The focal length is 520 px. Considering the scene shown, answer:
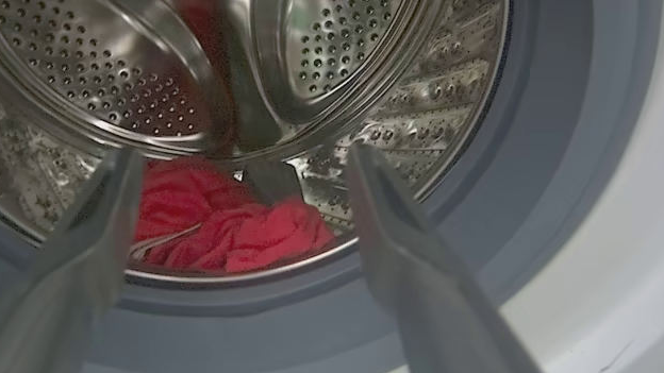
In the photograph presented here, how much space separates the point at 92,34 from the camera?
54.4cm

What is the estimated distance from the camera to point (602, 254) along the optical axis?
28.3cm

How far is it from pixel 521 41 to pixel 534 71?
0.016 m

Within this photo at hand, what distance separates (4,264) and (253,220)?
164mm

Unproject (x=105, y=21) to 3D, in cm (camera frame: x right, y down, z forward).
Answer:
(-24.9, -18.3, 54.1)

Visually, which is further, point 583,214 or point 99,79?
point 99,79

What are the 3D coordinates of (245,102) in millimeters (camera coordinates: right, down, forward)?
(-107, -106, 645)

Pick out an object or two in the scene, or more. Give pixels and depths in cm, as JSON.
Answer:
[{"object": "perforated steel drum", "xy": [87, 60], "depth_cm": 56.0}]

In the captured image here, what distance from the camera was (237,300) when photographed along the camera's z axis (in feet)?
1.113

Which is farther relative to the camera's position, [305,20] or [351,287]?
[305,20]

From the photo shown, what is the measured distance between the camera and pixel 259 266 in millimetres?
360

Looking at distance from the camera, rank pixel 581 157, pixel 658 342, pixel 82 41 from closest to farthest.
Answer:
pixel 581 157 < pixel 658 342 < pixel 82 41

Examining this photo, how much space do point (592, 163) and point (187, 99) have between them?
1.600 feet

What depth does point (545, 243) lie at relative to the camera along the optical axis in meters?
0.264

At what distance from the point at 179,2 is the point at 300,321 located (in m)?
0.398

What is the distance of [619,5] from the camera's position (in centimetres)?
19.7

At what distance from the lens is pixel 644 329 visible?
301mm

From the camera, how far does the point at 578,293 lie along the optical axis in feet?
0.979
